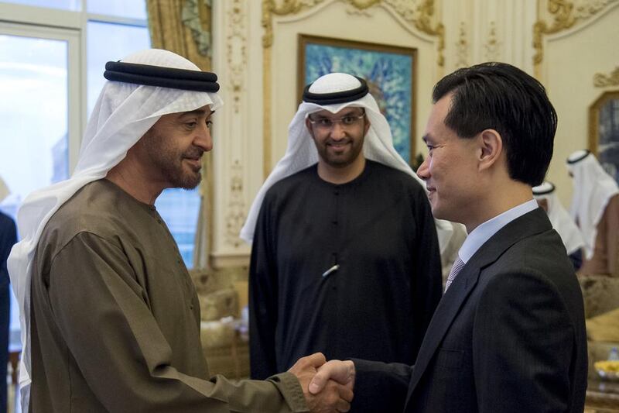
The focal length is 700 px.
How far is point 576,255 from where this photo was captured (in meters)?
6.62

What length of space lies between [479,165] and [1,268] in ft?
12.1

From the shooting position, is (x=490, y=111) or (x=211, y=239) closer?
(x=490, y=111)

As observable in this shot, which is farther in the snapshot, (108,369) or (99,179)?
(99,179)

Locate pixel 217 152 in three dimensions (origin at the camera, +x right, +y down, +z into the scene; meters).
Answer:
(-0.88, -0.52, 6.71)

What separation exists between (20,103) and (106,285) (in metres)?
5.31

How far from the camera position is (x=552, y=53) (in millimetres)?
7973

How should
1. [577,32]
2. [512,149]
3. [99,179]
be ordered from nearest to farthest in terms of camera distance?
[512,149] < [99,179] < [577,32]

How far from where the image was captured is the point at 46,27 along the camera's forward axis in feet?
20.7

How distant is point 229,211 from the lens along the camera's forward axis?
6.75 m

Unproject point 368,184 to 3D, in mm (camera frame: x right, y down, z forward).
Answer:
(250, -92, 2977)

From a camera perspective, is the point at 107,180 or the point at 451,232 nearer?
the point at 107,180

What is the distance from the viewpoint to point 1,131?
6273mm

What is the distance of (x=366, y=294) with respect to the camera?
2.78 m

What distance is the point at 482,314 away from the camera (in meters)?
1.34

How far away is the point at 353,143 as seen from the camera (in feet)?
9.66

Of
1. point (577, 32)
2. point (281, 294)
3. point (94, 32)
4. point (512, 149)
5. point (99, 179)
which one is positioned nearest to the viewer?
point (512, 149)

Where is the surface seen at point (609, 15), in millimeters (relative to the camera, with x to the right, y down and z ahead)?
(3295, -2100, 7738)

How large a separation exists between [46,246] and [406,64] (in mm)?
6512

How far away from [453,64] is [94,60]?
3.98 meters

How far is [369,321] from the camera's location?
277 cm

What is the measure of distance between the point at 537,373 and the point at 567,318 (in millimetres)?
116

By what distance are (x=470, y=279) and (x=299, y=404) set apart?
0.73 m
